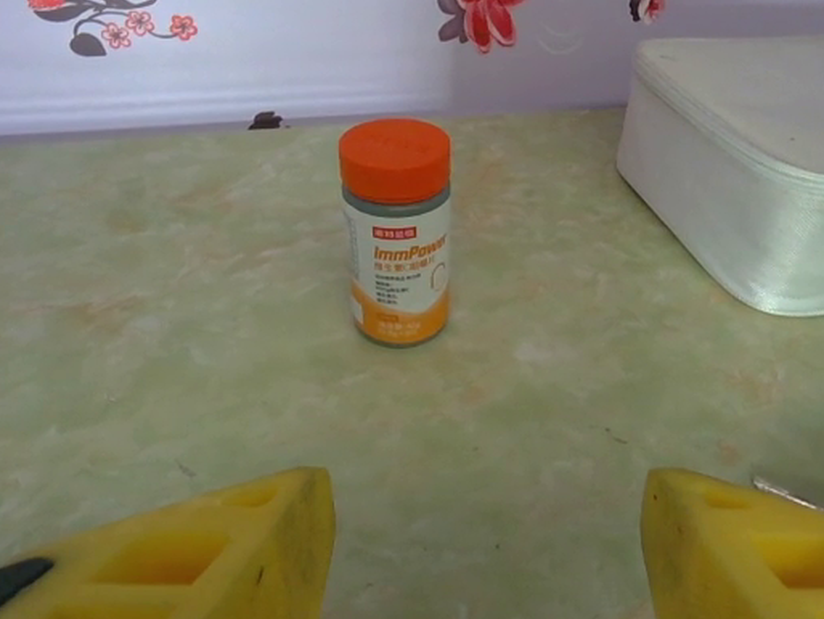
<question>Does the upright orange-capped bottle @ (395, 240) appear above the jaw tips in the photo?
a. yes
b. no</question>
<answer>a</answer>
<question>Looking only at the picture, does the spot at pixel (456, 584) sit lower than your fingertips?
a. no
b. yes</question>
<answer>b</answer>
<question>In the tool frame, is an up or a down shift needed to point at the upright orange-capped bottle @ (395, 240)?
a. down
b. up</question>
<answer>a</answer>
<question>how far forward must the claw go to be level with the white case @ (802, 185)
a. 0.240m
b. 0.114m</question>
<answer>a</answer>
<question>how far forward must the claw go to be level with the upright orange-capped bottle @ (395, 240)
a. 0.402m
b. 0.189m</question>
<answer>b</answer>
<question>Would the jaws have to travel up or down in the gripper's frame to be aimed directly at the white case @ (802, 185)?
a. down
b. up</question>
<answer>a</answer>
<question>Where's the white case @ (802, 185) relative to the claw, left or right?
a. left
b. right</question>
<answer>b</answer>
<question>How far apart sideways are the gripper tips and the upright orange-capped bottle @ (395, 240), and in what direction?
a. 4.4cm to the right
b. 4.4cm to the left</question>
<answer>b</answer>
